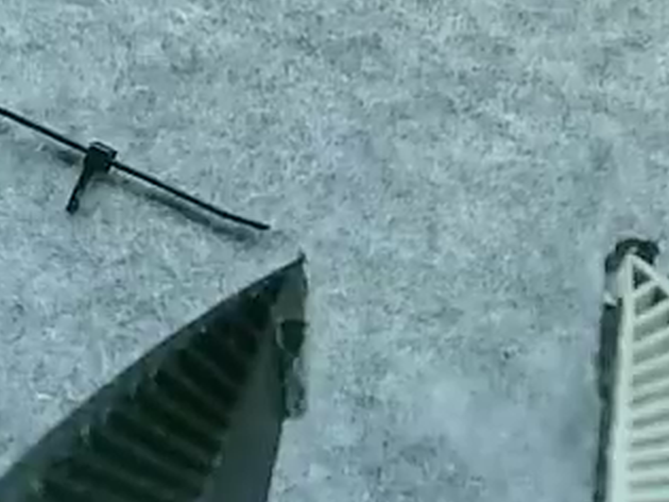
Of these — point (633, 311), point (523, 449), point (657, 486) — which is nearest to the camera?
point (657, 486)

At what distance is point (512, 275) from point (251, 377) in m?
0.08

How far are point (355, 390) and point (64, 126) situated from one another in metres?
0.07

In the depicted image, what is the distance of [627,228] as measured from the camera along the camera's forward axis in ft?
0.59

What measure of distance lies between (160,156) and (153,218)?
12mm

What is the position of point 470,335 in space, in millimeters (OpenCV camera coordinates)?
(25, 15, 177)

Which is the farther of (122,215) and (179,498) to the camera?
(122,215)

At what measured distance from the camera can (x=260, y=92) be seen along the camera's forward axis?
0.603 ft

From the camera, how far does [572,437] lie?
17.4 cm

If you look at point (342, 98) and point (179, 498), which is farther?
point (342, 98)

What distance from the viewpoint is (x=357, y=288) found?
0.585ft

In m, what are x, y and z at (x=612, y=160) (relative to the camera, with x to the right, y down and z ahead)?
(0.053, -0.017, 0.181)

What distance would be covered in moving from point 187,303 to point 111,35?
5.5 cm

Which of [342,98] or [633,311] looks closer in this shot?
[633,311]

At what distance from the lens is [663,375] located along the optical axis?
10.8 cm

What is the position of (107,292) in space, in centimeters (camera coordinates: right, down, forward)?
(-4.2, 0.7, 17.9)

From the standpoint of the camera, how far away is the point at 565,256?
0.586 feet

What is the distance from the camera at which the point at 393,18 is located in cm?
18.5

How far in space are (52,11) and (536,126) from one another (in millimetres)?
98

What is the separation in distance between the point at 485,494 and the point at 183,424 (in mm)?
83

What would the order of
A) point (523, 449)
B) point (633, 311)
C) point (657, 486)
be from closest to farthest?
point (657, 486) < point (633, 311) < point (523, 449)

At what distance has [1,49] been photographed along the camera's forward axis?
18.6 centimetres

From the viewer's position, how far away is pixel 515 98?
0.18 metres
